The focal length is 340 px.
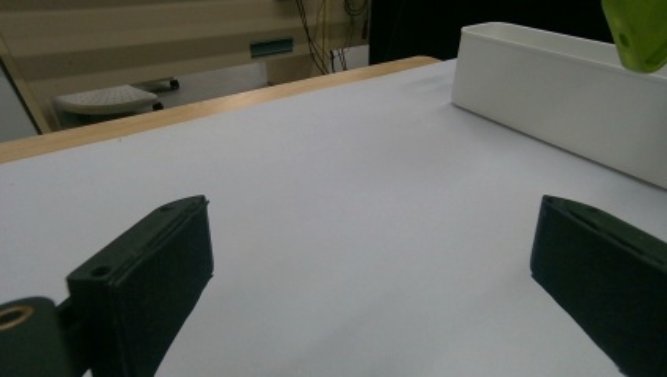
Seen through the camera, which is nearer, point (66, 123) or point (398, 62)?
point (398, 62)

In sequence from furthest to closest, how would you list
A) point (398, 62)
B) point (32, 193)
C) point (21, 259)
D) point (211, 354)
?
point (398, 62) → point (32, 193) → point (21, 259) → point (211, 354)

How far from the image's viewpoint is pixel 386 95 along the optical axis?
48.3cm

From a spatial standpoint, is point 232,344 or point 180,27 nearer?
point 232,344

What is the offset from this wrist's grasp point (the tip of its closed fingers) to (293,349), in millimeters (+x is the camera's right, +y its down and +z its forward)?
(-31, 79, 69)

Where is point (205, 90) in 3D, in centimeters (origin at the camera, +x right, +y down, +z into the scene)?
(-77.0, -58.9, 203.6)

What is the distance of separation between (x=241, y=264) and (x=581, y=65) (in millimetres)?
357

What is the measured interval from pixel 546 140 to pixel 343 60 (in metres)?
1.547

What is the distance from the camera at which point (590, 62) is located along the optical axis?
0.317 m

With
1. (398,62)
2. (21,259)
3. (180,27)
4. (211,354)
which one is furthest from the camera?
(180,27)

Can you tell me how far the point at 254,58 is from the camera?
1.508 meters

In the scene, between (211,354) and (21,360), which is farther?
(211,354)

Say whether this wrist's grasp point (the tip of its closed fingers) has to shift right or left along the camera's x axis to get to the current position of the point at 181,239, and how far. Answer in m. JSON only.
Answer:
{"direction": "left", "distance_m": 0.044}

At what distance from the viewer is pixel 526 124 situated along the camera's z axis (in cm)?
38.8

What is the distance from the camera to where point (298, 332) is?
191mm

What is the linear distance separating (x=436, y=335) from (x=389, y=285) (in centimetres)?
4.1

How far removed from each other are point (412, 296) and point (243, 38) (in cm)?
147.1

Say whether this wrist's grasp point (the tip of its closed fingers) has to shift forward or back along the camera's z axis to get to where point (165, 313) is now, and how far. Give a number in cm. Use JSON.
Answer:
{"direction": "back", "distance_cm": 4.1}

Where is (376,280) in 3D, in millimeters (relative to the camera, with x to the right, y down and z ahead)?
(28, 60, 222)

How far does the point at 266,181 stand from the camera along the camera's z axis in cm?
30.5

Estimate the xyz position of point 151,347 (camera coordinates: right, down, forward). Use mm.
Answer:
(-37, 32, 69)

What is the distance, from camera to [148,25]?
1.211 m

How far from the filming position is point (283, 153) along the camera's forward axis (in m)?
0.345

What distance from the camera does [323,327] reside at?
194 mm

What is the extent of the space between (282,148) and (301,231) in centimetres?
12.5

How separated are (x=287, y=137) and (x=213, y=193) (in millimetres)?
115

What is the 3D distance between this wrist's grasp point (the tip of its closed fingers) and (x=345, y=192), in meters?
0.183
